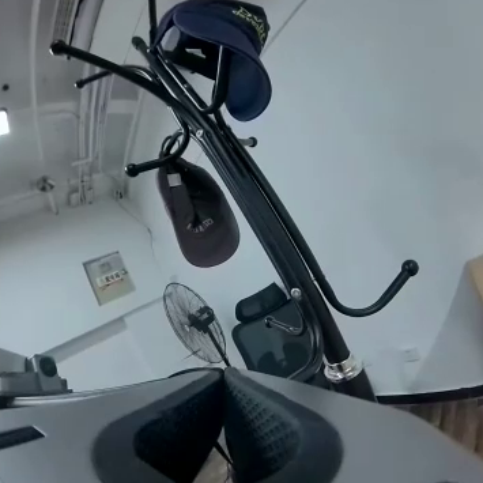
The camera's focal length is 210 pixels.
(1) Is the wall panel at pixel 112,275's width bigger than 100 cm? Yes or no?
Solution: no
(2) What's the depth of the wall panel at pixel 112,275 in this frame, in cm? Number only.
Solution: 235
